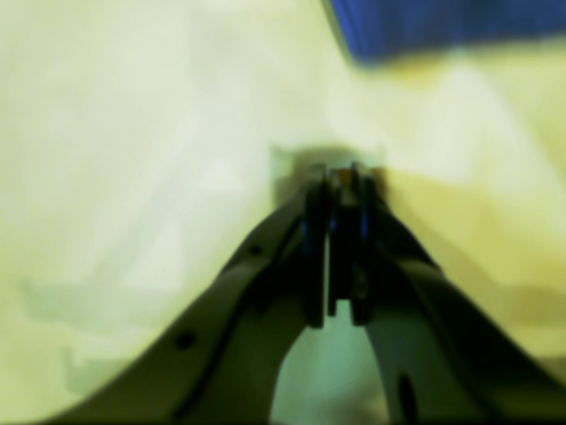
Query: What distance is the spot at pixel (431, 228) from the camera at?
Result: 121 millimetres
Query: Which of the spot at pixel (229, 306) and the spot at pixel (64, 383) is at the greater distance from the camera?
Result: the spot at pixel (64, 383)
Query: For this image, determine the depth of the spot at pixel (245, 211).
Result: 128 millimetres
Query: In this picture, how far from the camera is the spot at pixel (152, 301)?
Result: 136 millimetres
